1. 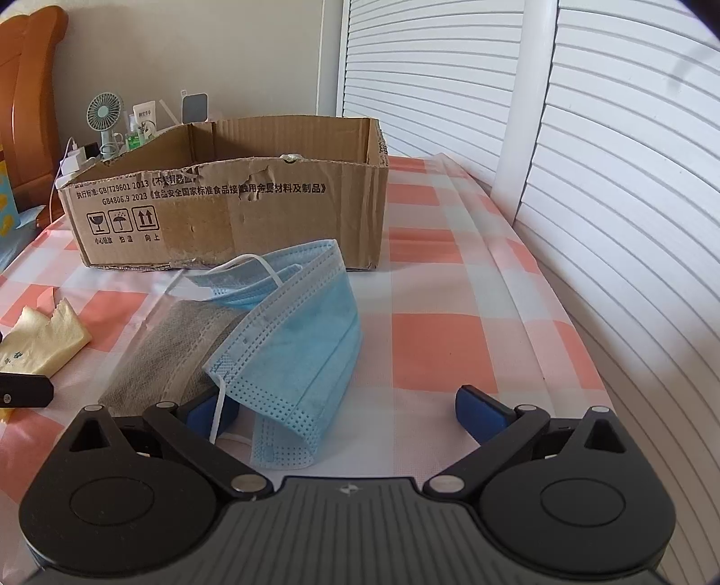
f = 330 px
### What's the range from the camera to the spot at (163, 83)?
Around 70.4 cm.

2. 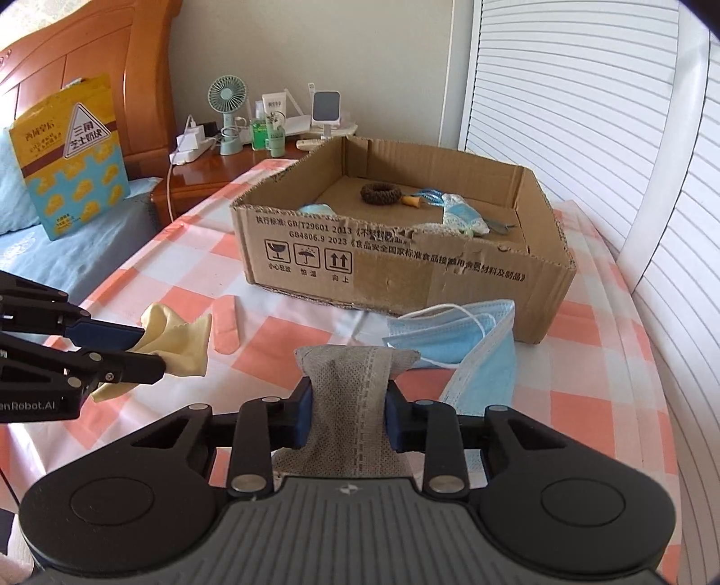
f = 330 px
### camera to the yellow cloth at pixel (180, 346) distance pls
Around 18.3 cm.

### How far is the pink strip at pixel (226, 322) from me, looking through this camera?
Around 25.5 cm.

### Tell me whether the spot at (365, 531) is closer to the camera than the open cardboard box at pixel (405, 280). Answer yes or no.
Yes.

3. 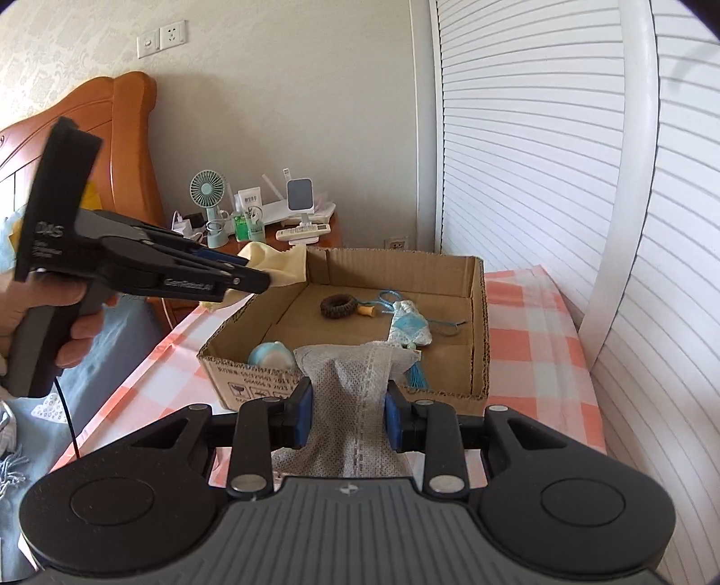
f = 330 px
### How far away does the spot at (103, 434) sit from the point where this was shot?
Around 29.6 cm.

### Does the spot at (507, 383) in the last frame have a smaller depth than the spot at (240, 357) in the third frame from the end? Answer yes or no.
No.

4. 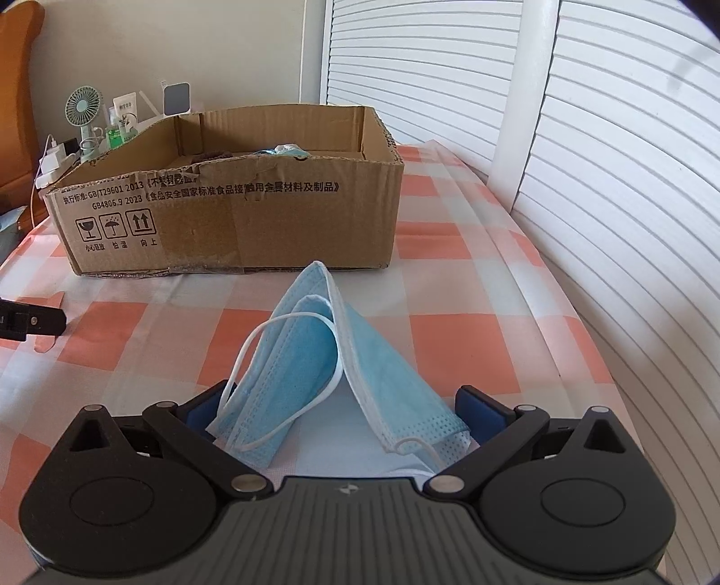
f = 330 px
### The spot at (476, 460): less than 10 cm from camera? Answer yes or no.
Yes.

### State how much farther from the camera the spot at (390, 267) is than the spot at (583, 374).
Around 6.4 cm.

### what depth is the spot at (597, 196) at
Around 24.9 cm.

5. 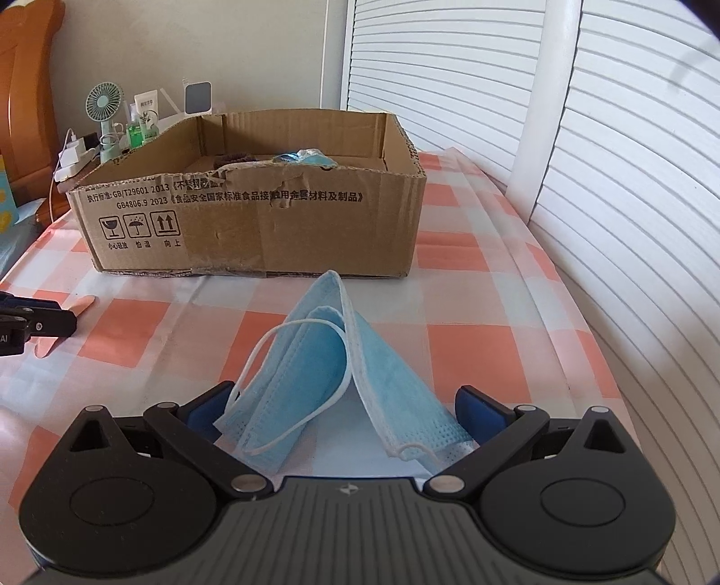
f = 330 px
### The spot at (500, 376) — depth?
Around 17.0 cm.

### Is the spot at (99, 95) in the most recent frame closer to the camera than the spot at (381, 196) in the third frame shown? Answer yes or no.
Yes.

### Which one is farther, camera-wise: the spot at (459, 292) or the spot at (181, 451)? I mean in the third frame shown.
The spot at (459, 292).

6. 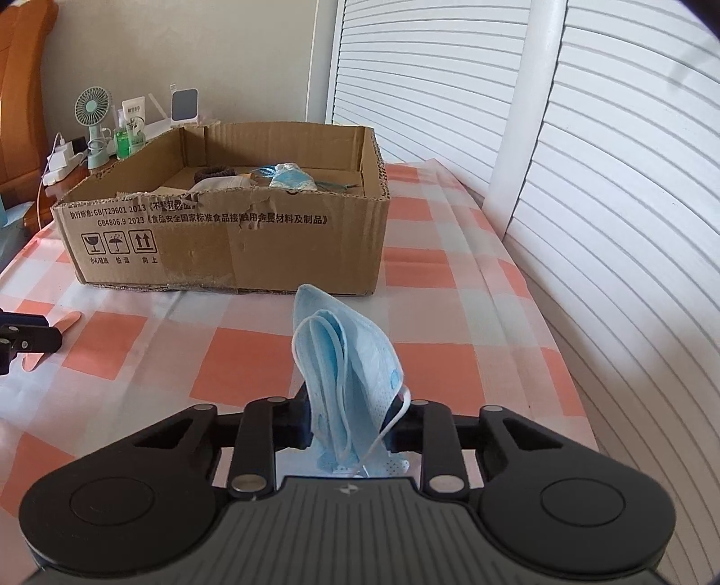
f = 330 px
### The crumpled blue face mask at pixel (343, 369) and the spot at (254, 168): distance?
Around 36.5 cm.

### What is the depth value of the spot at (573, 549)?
Around 3.3 cm.

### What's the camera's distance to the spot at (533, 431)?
Around 7.4 cm.

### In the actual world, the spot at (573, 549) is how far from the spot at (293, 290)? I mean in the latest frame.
Around 21.6 cm.

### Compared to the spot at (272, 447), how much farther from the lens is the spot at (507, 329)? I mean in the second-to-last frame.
Around 7.8 cm.

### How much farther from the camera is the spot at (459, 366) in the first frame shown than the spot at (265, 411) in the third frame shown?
7.8 cm.

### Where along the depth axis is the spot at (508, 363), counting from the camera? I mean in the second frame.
Around 17.0 cm.

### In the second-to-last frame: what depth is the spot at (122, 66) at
Around 59.4 cm.

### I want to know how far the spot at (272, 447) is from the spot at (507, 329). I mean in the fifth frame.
Around 15.6 cm.

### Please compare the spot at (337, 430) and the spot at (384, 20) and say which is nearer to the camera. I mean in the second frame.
The spot at (337, 430).

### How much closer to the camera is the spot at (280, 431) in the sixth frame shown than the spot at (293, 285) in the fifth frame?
13.2 cm.

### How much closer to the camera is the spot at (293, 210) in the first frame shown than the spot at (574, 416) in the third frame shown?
6.9 cm.

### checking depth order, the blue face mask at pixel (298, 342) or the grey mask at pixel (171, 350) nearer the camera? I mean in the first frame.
The blue face mask.

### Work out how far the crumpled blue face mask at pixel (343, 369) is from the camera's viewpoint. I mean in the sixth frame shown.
Around 11.6 cm.

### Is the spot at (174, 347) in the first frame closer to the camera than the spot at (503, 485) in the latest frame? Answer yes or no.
No.

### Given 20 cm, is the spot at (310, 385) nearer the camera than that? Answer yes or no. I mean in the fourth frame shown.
Yes.

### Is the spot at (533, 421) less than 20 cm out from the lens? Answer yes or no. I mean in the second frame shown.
Yes.

